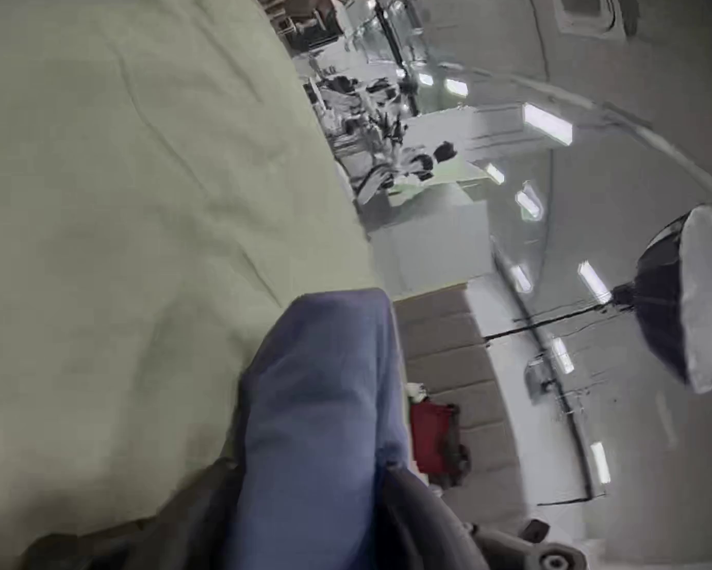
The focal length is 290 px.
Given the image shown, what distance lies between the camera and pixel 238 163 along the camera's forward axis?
0.158 metres

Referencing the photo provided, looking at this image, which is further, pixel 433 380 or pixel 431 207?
pixel 431 207

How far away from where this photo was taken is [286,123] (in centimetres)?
33.0

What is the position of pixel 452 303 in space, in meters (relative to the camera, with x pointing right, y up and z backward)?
(0.424, -0.071, -1.256)

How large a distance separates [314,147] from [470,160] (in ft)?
20.125

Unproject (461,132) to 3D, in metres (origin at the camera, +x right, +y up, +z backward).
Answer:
(2.178, 3.084, -5.287)

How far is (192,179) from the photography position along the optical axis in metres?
0.108

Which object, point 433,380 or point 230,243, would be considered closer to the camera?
point 230,243

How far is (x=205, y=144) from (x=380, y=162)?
312.6 centimetres

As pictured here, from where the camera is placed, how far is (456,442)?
30.39 inches

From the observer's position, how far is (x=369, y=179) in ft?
9.796

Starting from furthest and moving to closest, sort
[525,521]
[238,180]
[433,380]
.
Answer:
[433,380], [525,521], [238,180]

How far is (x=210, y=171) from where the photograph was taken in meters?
0.125

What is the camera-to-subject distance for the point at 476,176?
3556mm

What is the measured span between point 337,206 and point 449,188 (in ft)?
11.806

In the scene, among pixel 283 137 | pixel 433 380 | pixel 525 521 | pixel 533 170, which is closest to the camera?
pixel 283 137

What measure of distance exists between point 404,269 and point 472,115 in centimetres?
399.1

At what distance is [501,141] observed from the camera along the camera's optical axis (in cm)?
525.2

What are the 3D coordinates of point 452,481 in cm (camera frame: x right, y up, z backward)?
(31.4, -56.9, -72.5)

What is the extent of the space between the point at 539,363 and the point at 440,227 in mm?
5305

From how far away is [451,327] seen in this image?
117.4 cm

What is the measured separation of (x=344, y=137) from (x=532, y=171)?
5.057m

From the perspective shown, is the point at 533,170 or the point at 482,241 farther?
the point at 533,170
